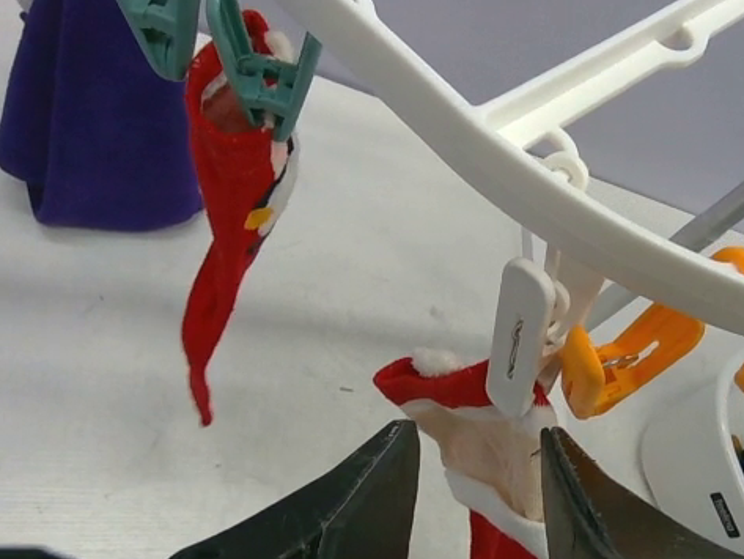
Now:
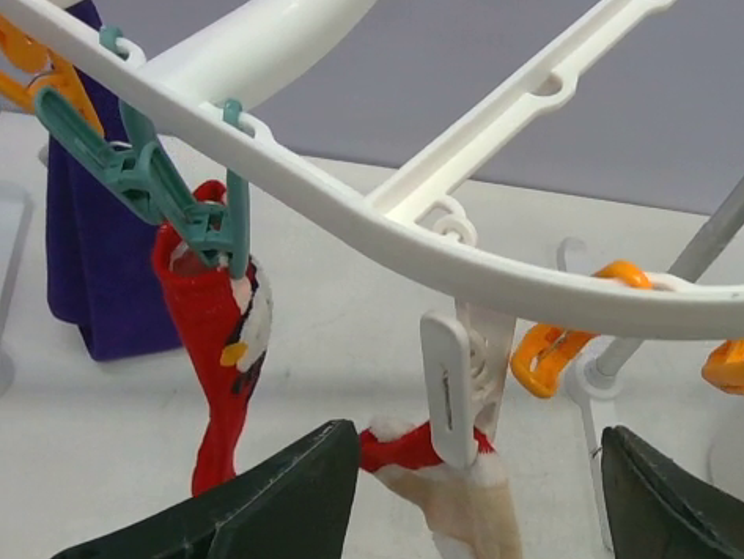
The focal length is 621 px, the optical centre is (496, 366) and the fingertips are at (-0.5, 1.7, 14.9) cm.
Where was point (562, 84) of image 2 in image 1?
[692, 41]
